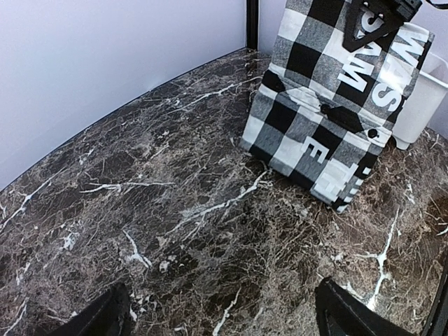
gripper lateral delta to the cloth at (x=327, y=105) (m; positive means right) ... 0.126
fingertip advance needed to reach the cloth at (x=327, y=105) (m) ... 0.206
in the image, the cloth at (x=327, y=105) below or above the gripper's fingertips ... above
